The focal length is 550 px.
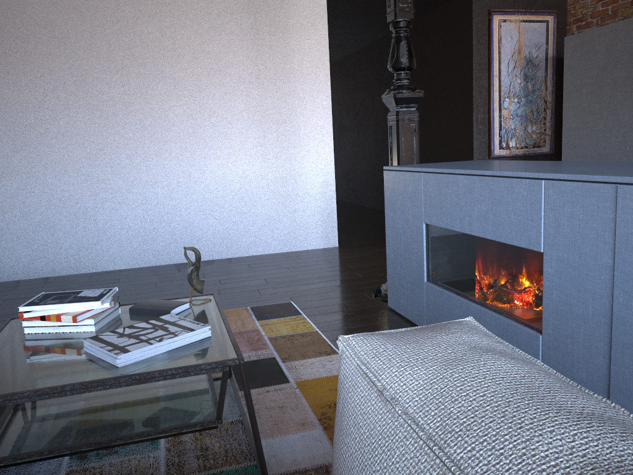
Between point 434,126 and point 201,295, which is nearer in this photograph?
point 201,295

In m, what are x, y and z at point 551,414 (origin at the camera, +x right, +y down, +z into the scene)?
(0.26, 0.19, 0.61)

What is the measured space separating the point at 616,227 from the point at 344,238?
4.32m

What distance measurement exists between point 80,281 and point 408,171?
2978mm

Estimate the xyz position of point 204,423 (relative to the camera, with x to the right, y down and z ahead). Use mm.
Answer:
(-314, 515, 1543)

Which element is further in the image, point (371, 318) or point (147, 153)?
point (147, 153)

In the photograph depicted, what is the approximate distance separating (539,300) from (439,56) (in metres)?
4.78

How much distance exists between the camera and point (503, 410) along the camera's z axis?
24.7 inches

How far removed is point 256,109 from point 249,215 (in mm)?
965

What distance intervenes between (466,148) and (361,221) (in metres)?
1.81

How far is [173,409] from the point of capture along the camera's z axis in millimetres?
1687

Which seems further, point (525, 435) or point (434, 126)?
point (434, 126)

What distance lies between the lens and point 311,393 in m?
2.17

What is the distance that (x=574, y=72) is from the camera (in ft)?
15.6

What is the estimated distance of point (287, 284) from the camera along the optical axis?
156 inches

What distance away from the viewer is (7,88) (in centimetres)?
441

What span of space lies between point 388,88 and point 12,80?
185 inches

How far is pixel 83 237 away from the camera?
15.5 ft

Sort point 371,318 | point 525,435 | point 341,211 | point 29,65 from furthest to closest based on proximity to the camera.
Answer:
point 341,211
point 29,65
point 371,318
point 525,435

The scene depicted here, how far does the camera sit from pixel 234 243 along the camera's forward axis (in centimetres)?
510

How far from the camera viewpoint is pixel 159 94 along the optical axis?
186 inches

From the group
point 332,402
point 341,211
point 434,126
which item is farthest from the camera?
point 341,211

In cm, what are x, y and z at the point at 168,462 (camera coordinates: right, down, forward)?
(-47, 70, 174)
